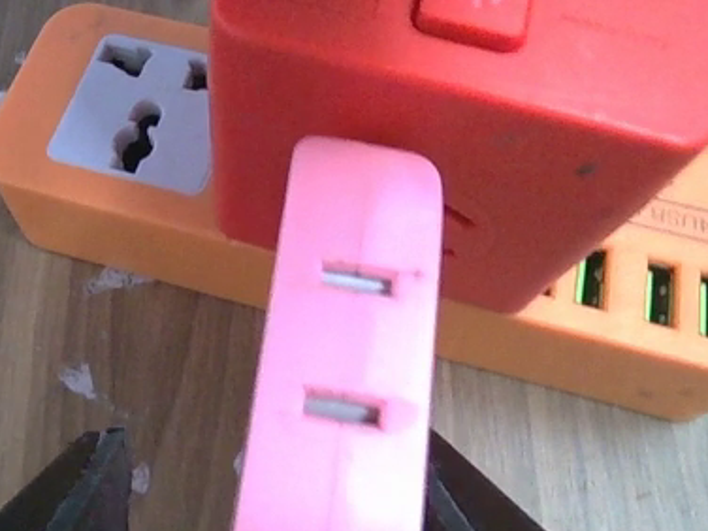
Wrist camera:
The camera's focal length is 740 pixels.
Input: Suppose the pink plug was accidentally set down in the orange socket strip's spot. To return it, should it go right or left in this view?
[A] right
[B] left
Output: B
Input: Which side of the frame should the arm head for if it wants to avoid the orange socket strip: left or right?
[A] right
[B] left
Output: B
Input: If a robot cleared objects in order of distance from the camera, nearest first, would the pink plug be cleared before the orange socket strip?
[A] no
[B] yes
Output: B
